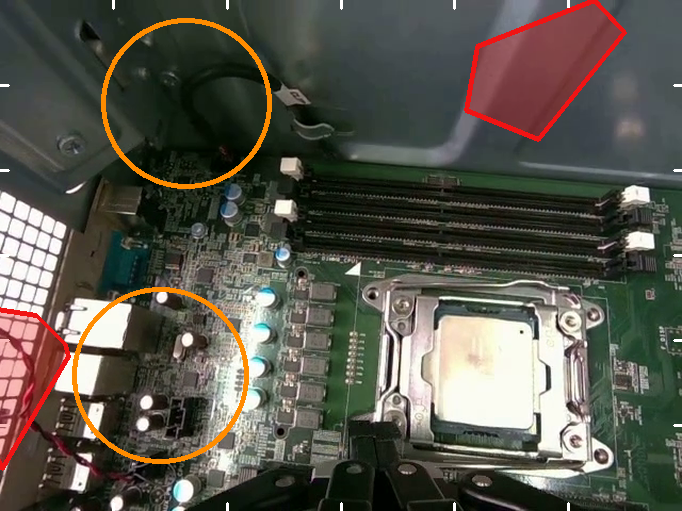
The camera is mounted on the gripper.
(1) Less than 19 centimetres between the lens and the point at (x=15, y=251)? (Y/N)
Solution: Y
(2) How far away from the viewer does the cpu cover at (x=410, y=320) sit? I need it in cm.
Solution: 17.6
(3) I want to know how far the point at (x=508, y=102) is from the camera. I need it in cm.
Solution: 15.2
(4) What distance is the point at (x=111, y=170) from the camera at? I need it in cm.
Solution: 17.5
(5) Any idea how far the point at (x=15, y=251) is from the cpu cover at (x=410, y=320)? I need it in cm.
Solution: 14.3
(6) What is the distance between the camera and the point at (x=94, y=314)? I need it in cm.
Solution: 15.5
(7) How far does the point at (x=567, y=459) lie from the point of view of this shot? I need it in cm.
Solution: 15.9
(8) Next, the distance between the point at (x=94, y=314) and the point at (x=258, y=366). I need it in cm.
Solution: 6.4
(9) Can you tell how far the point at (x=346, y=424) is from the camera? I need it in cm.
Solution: 17.0
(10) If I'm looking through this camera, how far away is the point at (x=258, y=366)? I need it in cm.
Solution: 16.9
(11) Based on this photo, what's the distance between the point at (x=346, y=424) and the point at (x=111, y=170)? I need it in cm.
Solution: 14.3
